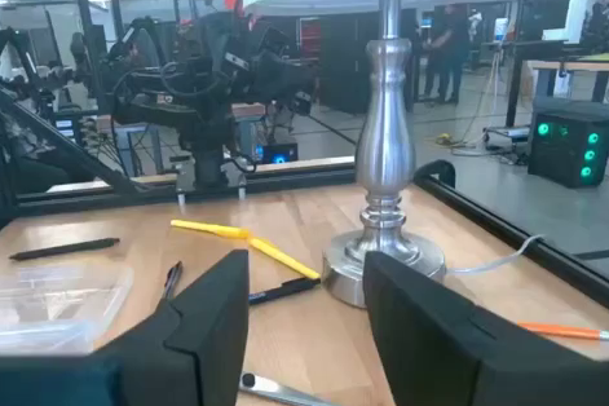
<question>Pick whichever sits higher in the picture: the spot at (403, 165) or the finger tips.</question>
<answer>The spot at (403, 165).</answer>
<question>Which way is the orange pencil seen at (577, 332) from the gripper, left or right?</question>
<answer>Right.</answer>
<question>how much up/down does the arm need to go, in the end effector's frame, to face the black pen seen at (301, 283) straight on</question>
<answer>Down 174 mm.</answer>
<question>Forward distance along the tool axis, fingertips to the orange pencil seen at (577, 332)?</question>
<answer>197 mm.</answer>
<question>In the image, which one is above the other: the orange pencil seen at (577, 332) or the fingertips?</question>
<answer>The fingertips.</answer>
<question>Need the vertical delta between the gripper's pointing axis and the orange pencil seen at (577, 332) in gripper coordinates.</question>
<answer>Down 165 mm.</answer>
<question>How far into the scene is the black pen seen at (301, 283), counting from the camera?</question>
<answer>447 mm.</answer>
